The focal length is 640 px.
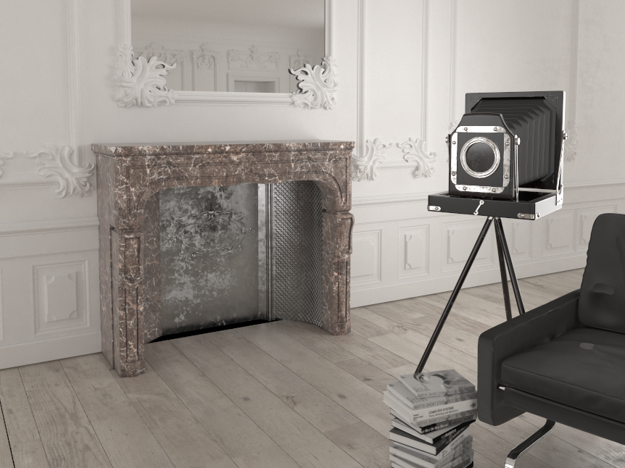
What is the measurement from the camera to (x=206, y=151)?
138 inches

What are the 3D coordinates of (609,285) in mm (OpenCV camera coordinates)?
(1267, 215, 2786)

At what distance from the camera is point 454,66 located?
4.91 meters

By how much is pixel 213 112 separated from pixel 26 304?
5.12 feet

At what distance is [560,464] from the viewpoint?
8.83 ft

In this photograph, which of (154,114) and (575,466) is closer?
(575,466)

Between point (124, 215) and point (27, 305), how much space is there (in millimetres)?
827

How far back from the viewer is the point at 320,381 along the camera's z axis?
348 centimetres

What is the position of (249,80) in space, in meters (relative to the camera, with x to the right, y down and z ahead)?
(-0.41, -1.00, 4.09)

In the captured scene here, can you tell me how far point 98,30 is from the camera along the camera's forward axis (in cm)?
357

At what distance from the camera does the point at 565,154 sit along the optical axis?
5671mm

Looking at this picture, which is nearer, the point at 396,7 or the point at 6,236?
the point at 6,236

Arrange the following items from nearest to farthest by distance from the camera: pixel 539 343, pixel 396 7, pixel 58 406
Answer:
pixel 539 343, pixel 58 406, pixel 396 7

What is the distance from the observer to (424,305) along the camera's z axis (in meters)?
4.86

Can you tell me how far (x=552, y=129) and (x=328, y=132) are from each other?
168 cm

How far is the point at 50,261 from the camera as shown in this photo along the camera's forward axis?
3.65 metres

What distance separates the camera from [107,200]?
11.5ft

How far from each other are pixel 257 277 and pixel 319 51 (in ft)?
5.31

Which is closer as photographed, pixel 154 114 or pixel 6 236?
pixel 6 236

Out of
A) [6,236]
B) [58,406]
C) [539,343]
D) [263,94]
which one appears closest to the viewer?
[539,343]

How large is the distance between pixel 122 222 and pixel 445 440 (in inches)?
75.6

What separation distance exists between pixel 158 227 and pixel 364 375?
156cm

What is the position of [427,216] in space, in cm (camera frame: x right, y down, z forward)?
(89, -14, 500)
